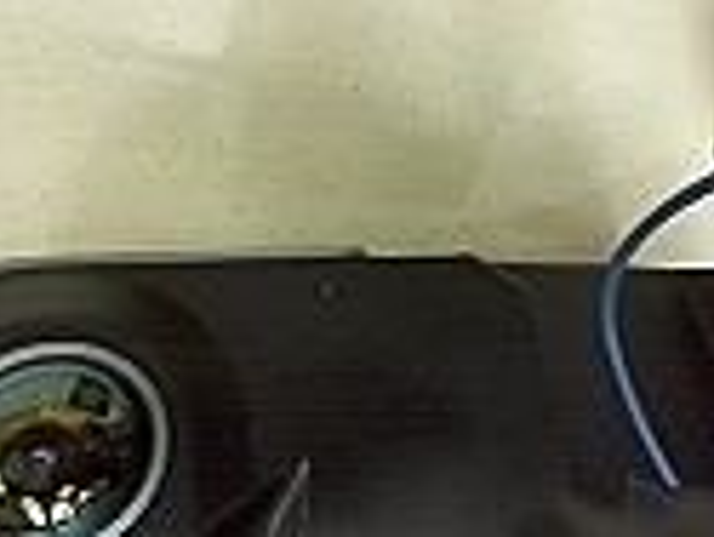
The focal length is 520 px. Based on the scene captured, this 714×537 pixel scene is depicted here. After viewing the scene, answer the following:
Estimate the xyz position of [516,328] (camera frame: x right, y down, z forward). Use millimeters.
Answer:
(66, 25, 212)

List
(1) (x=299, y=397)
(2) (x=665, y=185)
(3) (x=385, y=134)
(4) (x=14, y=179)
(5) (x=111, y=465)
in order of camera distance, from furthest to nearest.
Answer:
(2) (x=665, y=185)
(3) (x=385, y=134)
(4) (x=14, y=179)
(1) (x=299, y=397)
(5) (x=111, y=465)

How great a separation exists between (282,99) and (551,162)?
0.344 metres

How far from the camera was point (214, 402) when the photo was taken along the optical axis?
158 mm

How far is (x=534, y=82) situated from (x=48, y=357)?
0.669 meters

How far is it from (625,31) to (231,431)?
0.860 m

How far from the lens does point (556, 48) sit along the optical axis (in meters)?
0.699

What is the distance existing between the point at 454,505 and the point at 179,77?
0.449 metres

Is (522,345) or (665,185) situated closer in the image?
(522,345)

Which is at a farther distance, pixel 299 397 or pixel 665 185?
pixel 665 185

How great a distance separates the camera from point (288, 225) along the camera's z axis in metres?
0.494

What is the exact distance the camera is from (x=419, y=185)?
564mm

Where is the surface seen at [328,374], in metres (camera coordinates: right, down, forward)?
(-0.009, 0.036, 0.176)

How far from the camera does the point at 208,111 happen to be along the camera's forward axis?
49.1 centimetres

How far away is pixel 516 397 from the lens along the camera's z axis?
0.201 m

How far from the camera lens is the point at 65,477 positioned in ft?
0.427

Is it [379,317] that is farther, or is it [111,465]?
[379,317]

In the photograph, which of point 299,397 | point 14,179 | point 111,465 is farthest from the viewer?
point 14,179

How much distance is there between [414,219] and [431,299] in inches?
14.02

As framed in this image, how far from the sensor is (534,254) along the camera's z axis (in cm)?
59.8

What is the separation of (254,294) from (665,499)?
0.130 metres

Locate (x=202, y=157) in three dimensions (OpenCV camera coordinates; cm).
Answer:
(-14.0, -10.1, 47.9)

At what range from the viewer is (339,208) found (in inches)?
20.48
